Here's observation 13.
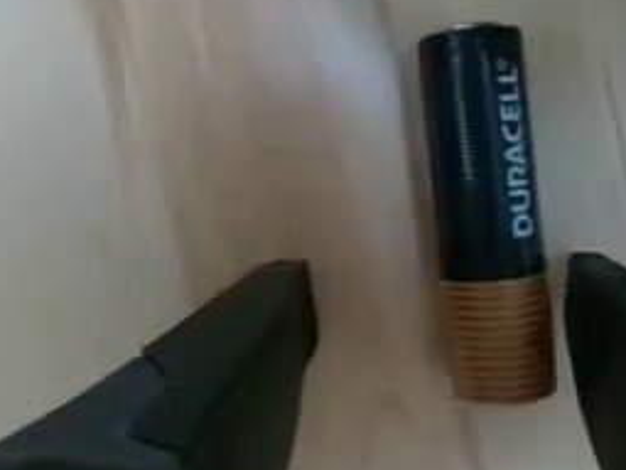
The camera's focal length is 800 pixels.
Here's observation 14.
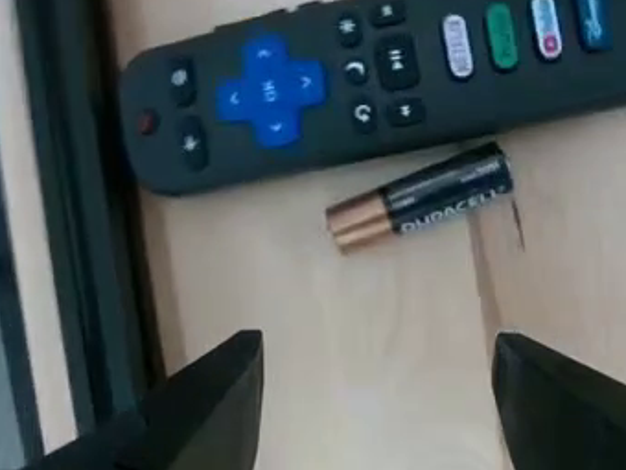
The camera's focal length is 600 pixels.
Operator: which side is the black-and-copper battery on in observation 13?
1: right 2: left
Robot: 1
